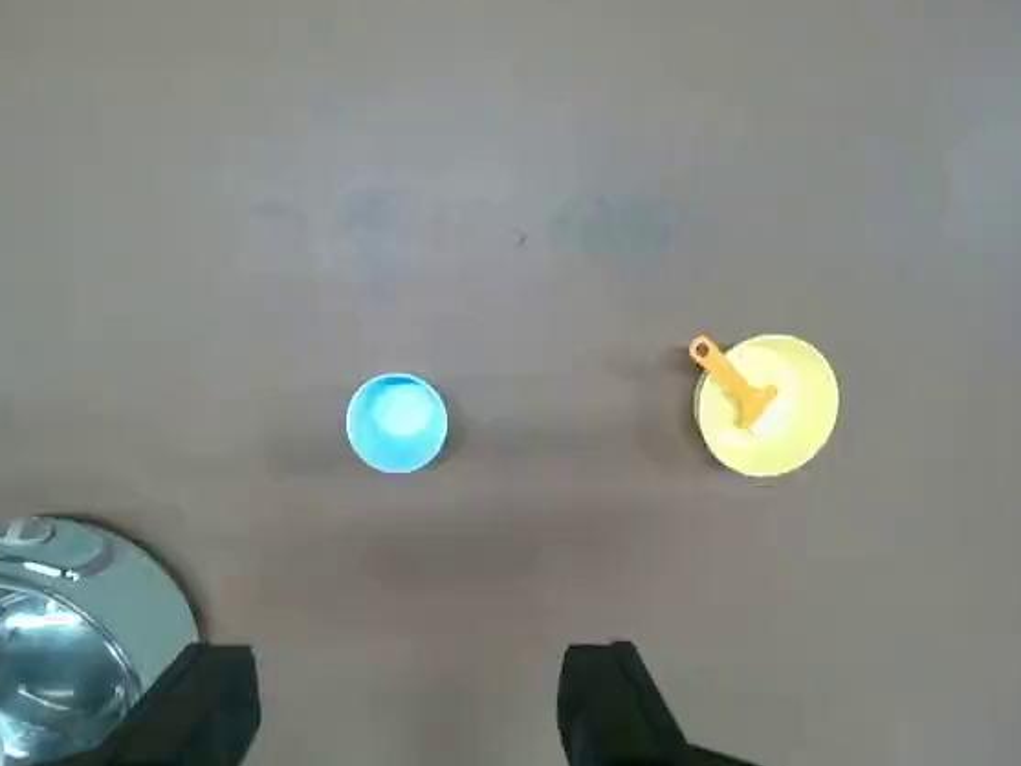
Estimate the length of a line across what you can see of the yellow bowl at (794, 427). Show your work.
True size ≈ 11.9 cm
Edges: (716, 458), (820, 354)
Apparent size = sqrt((820 - 716)^2 + (458 - 354)^2) = 147 px
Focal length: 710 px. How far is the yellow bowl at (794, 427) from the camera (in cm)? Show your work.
Distance from the camera = focal length * true size / apparent size = 710 * 11.9 / 147 = 57.5 cm
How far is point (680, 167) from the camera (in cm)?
59.1
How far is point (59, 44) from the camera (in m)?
0.556
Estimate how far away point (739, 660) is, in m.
0.677
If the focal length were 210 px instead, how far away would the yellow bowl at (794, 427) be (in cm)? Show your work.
Distance from the camera = focal length * true size / apparent size = 210 * 11.9 / 147 = 17.0 cm
